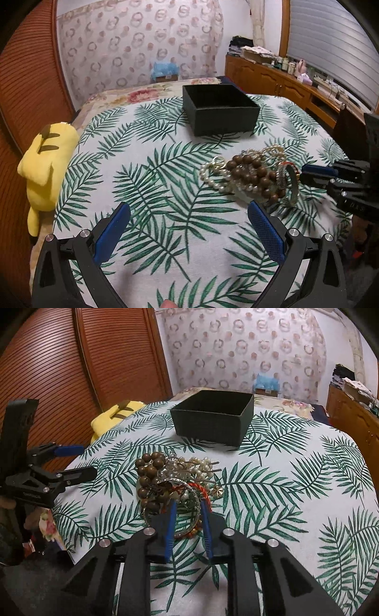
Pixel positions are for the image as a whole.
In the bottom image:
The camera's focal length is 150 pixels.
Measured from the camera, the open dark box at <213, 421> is 8.6 in away.
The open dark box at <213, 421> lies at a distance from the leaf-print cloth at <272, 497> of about 5.5 in.
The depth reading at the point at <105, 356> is 25.5 in.
